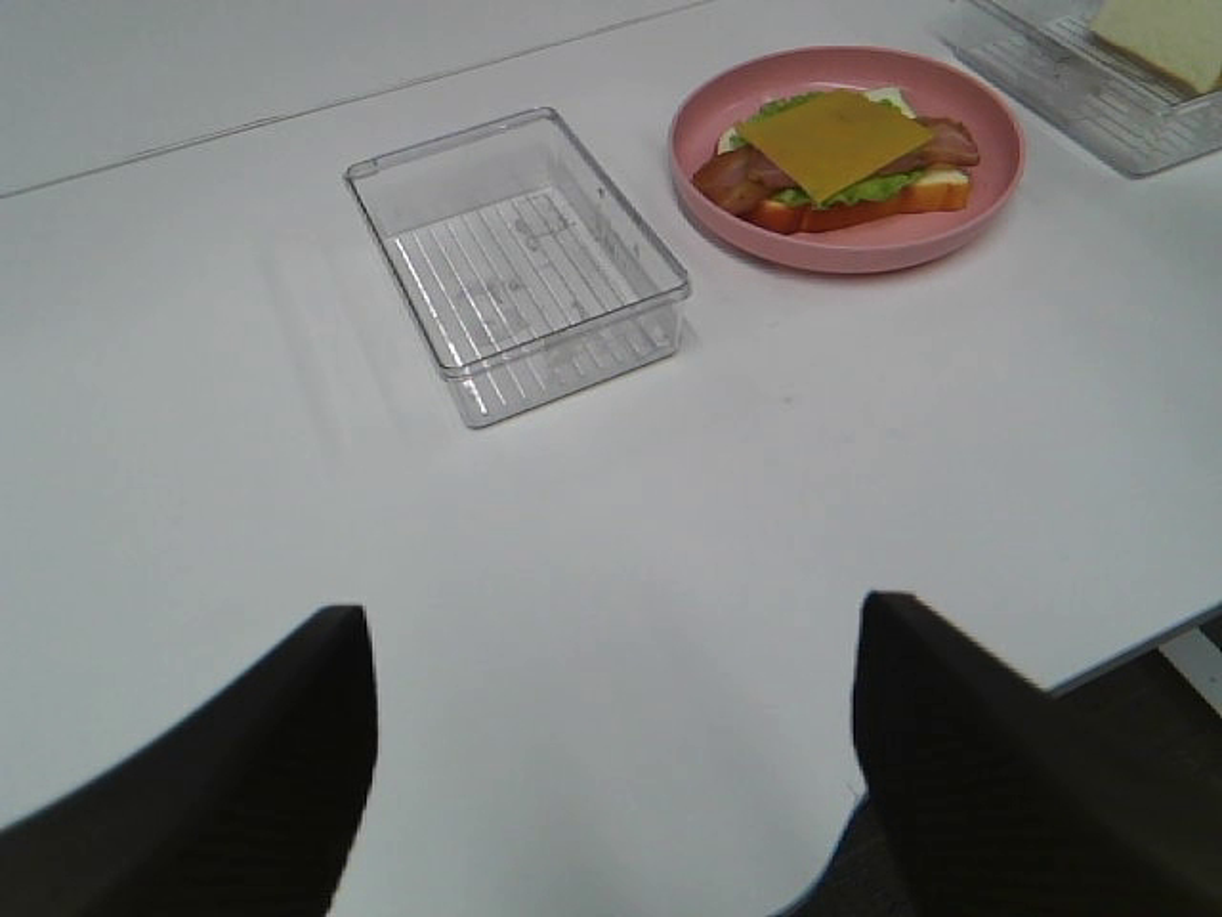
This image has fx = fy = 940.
(1) Suppose a half-photo thumbnail must exclude the cheese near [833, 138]. Which half, left or right, should it show?
Solution: Left.
(2) Poking the cheese so it moves toward the image's vertical centre line: right or left side?
Solution: Right.
